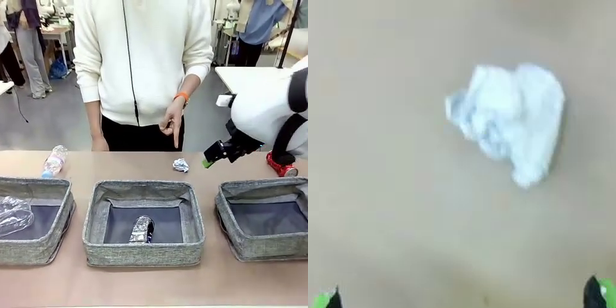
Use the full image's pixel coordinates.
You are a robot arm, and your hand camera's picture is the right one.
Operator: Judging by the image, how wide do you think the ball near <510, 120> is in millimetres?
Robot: Width-wise, the ball near <510, 120> comes in at 53 millimetres.
